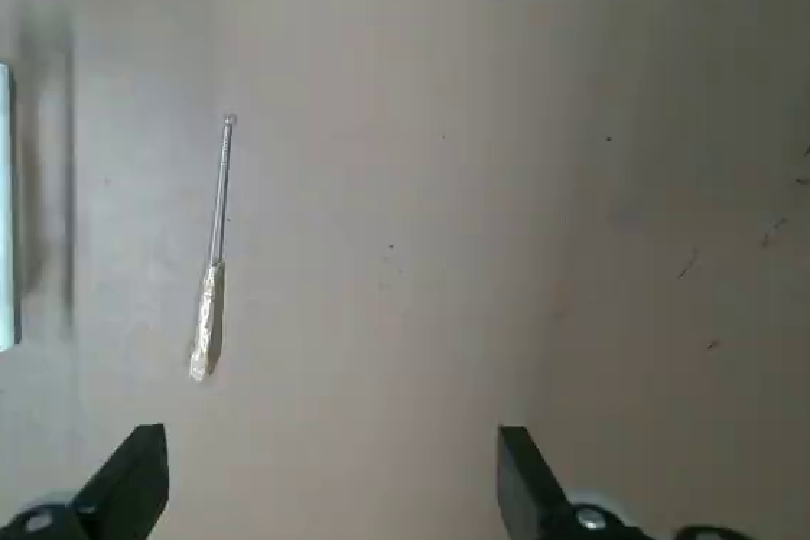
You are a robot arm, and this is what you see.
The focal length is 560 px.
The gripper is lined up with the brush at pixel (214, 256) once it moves 0.103 m to the left and 0.011 m up.
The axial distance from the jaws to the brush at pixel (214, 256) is 0.251 m.
